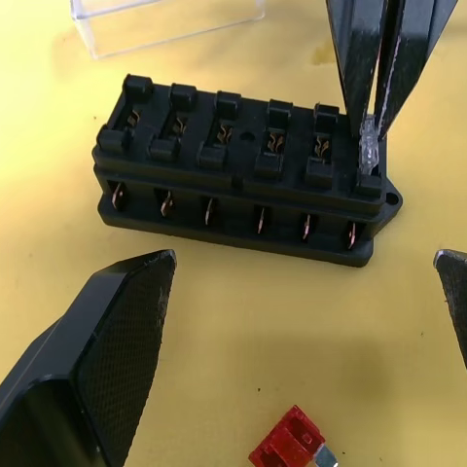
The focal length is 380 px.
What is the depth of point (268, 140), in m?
0.13
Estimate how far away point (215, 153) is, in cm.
11.8
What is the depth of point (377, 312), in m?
0.13
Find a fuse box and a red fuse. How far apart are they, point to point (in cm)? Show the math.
Fuse box: pixel (240, 175), depth ~ 11.9 cm
Red fuse: pixel (293, 449), depth ~ 11.1 cm
Offset across the image ~ 8.3 cm
Depth offset = 11.9 - 11.1 = 0.8 cm
Total distance = sqrt(offset across the image**2 + depth offset**2) = sqrt(8.3**2 + 0.8**2) = 8.3 cm
